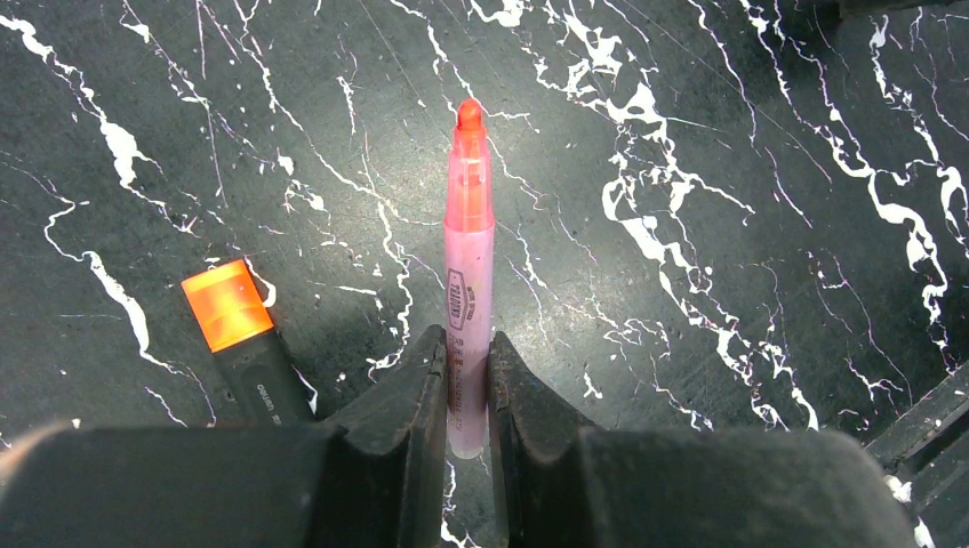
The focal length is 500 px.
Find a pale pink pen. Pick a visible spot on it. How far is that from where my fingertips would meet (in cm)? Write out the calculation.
Where the fingertips would meet: pixel (467, 337), depth ≈ 14.9 cm
Pale pink pen: pixel (469, 275), depth ≈ 11.0 cm
Forward = object depth - fingertip depth = 11.0 - 14.9 = -3.9 cm
Right of the fingertips ≈ 0.1 cm
Down from the fingertips ≈ -1.8 cm
Distance = sqrt(forward^2 + right^2 + down^2) = sqrt((-3.9)^2 + 0.1^2 + (-1.8)^2) = 4.3 cm
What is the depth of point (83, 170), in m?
0.210
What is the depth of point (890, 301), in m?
0.291
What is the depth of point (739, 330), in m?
0.272
